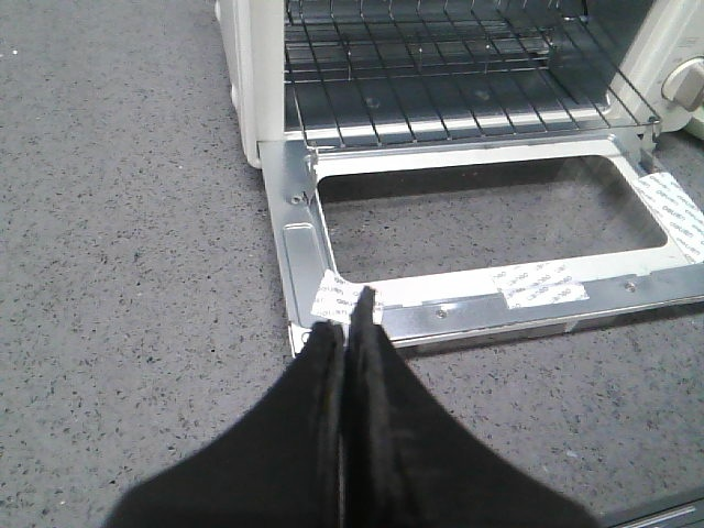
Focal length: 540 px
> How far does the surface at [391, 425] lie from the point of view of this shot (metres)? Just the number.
0.076
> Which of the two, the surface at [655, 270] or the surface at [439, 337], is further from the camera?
surface at [655, 270]
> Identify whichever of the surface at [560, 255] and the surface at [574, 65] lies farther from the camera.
surface at [574, 65]
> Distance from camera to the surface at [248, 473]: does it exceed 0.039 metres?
yes
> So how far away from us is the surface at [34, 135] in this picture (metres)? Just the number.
0.407
